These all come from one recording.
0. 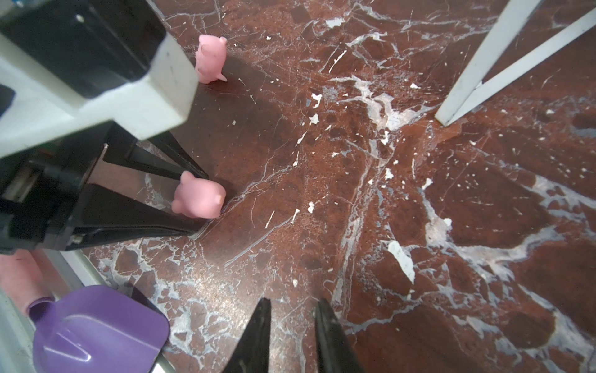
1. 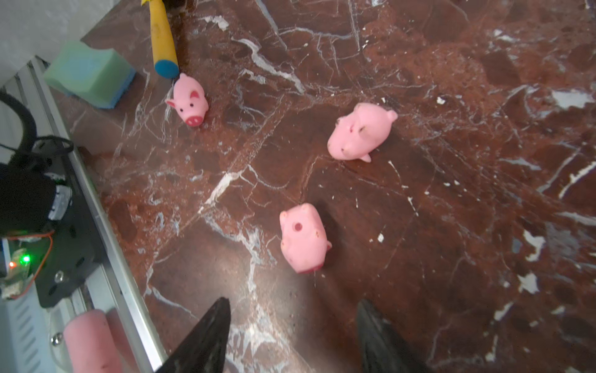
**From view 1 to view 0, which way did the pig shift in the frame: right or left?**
left

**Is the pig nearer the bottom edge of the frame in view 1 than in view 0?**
no

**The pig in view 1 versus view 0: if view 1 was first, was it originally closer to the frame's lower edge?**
no

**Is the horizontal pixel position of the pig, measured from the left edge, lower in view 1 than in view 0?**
no

